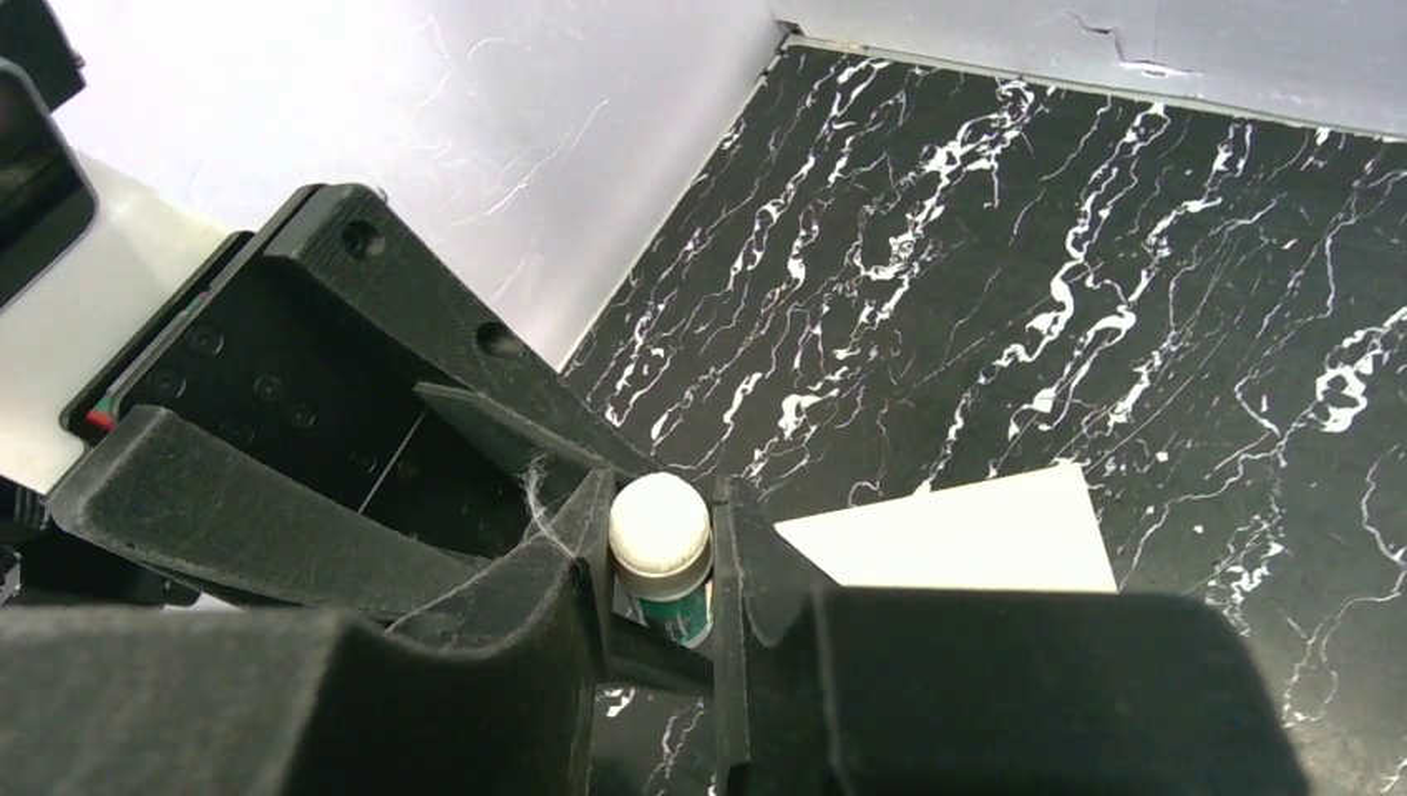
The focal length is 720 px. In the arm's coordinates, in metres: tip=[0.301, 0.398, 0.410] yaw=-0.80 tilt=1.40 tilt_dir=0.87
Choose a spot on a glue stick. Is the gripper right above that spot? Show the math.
Glue stick: pixel (661, 551)
Spot straight below the gripper: (989, 691)
Gap right in the image ≈ 0.012 m, ignoring height (the point only appears left of the landing spot because of the viewpoint)
Gap up in the image ≈ -0.021 m, ignoring height (the point only appears above the landing spot because of the viewpoint)
Image right, in the arm's axes = (cos(yaw), sin(yaw)) = (cos(-0.80), sin(-0.80)) = (0.697, -0.717)
Image up, in the arm's axes = (-sin(yaw), cos(yaw)) = (0.717, 0.697)
Move = gap right × image right + gap up × image up = 0.012 × (0.697, -0.717) + (-0.021) × (0.717, 0.697) = (-0.007, -0.023) m
New position = tip + move = (0.301, 0.398) + (-0.007, -0.023) = (0.294, 0.375) m
Distance to move = √((-0.007)² + (-0.023)²) = 0.024 m
Lined up (within 0.02 m)? 0.024 ≥ 0.02, so no
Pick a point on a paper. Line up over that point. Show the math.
Paper: pixel (1004, 531)
Spot straight below the gripper: (989, 691)
Gap right in the image ≈ 0.028 m
Gap up in the image ≈ 0.098 m
Image right, in the arm's axes = (cos(yaw), sin(yaw)) = (cos(-0.80), sin(-0.80)) = (0.697, -0.717)
Image up, in the arm's axes = (-sin(yaw), cos(yaw)) = (0.717, 0.697)
Move = gap right × image right + gap up × image up = 0.028 × (0.697, -0.717) + 0.098 × (0.717, 0.697) = (0.090, 0.048) m
New position = tip + move = (0.301, 0.398) + (0.090, 0.048) = (0.391, 0.446) m
Distance to move = √(0.090² + 0.048²) = 0.102 m
Lined up already (within 0.02 m)? 0.102 ≥ 0.02, so no
